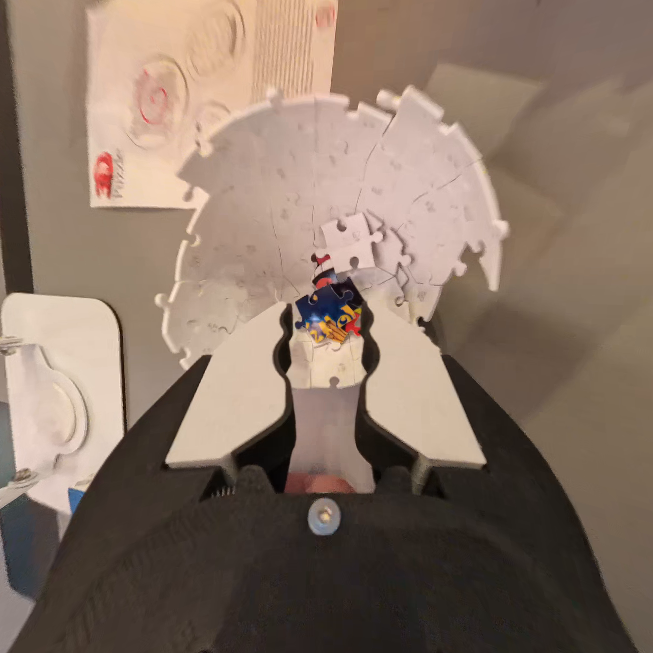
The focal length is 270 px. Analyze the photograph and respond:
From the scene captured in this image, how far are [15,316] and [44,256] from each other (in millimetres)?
75

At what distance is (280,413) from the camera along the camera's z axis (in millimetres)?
72

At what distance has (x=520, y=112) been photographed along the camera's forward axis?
13.9 cm

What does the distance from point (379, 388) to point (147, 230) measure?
0.23m

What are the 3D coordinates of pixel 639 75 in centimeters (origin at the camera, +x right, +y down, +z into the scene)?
(14.1, -11.3, 12.4)

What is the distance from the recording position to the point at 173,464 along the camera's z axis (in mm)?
61

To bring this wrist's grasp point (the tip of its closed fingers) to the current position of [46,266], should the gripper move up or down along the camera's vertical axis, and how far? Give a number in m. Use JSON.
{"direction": "up", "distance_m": 0.047}

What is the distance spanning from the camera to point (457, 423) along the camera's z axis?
6.9 cm

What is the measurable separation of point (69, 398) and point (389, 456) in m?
0.32

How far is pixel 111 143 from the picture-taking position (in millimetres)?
222

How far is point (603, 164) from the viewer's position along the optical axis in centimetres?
13.1

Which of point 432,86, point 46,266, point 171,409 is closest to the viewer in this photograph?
point 171,409

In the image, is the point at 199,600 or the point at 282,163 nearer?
the point at 199,600

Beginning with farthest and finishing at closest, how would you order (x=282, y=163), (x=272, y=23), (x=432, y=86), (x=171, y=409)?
(x=272, y=23) → (x=432, y=86) → (x=282, y=163) → (x=171, y=409)

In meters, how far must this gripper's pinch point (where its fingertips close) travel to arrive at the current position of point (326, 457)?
0.11

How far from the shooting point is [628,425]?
137 millimetres

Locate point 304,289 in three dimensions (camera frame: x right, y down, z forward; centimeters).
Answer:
(-1.4, -2.3, 17.1)

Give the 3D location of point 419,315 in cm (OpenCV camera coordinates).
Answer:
(4.7, -0.5, 13.8)

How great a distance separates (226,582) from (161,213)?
0.24 m

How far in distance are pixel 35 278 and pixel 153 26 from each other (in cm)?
24.5

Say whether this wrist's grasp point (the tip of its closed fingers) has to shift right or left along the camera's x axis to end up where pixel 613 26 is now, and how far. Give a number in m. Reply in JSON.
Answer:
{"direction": "right", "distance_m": 0.131}

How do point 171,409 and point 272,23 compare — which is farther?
point 272,23

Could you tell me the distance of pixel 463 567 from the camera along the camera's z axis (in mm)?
43

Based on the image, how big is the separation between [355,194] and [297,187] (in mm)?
28

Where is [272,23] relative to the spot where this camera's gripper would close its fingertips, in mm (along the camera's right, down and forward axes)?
(-34, -181, 30)

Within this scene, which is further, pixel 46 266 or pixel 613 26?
pixel 46 266

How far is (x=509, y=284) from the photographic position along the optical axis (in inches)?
5.79
